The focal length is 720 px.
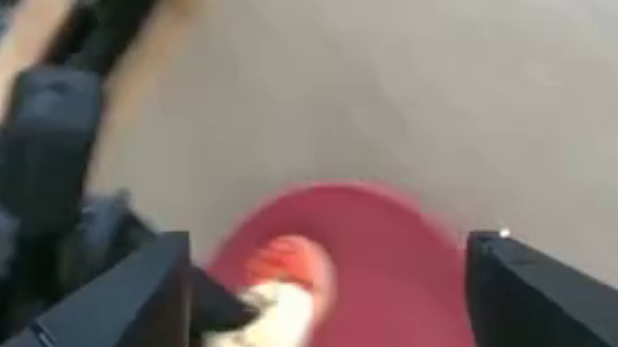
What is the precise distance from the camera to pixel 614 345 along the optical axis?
73 mm

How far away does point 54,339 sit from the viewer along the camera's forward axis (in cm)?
7.1

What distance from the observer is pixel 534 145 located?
12.61 inches

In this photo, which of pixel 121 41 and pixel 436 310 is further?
pixel 121 41

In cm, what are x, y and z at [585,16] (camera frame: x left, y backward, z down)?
(-12.0, -31.7, -6.8)

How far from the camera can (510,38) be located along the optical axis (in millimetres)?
338

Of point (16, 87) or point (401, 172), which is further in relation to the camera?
point (401, 172)

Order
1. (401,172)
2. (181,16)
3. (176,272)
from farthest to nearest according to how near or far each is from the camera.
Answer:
(181,16) → (401,172) → (176,272)

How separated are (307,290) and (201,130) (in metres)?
0.15

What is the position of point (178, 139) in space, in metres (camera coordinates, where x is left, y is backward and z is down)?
(0.087, -0.477, -0.023)

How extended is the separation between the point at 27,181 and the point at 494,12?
0.23 m

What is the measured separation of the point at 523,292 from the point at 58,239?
214 millimetres

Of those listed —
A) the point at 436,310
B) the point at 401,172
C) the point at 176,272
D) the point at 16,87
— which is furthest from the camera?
the point at 401,172

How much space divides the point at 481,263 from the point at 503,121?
242mm

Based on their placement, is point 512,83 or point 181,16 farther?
point 181,16

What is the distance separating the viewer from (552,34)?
0.33 meters

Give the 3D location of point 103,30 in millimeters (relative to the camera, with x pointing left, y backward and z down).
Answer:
(155, -534, -108)

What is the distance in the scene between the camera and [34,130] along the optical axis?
233mm

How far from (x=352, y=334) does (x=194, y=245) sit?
133mm

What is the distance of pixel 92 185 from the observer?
53.3 centimetres

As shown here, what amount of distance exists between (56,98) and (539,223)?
0.662 feet

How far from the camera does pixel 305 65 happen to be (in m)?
0.42

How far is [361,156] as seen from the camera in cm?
38.0
